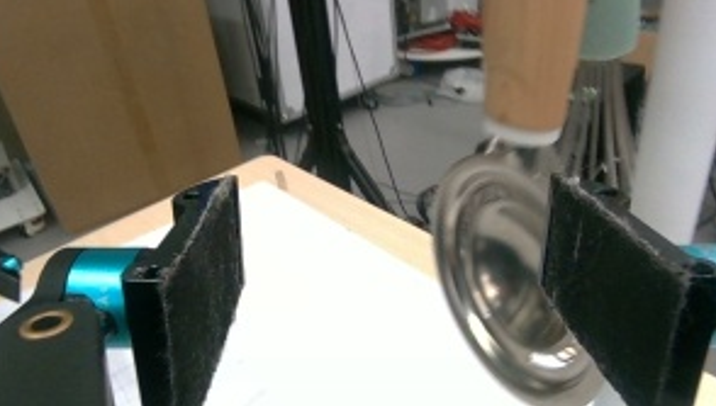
* **point (256, 334) observed depth:** 0.49 meters
* **depth order point (164, 178) vs point (690, 312) - farther:** point (164, 178)
* **sensor-to-point (344, 74) distance:** 2.51 meters
* **point (378, 278) distance from point (164, 178):** 1.71 meters
* **point (407, 69) or point (122, 215) farther away:** point (407, 69)
